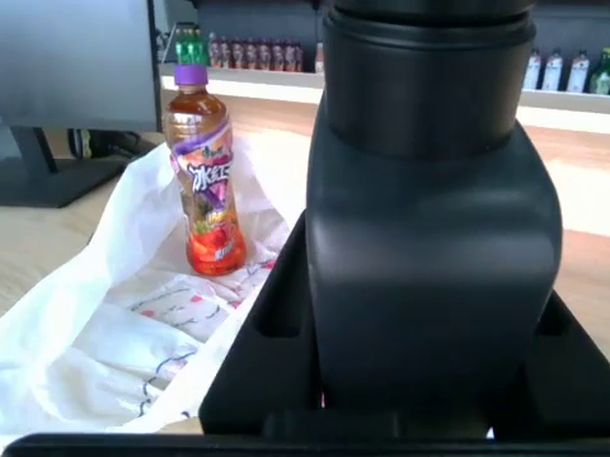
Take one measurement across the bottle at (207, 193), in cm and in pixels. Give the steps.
Actual size ≈ 20.5 cm
Endpoints: (189, 65), (219, 275)
Size in pixels = √((219 - 189)² + (275 - 65)²) = 212 px
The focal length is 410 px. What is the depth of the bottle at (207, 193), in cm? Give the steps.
Depth = focal length · actual size / size in pixels = 410 · 20.5 / 212 = 39.6 cm
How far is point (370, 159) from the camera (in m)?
0.06
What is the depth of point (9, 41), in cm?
57.9
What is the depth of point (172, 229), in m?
0.46
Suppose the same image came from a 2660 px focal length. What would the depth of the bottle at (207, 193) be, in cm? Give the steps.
Depth = focal length · actual size / size in pixels = 2660 · 20.5 / 212 = 257.2 cm
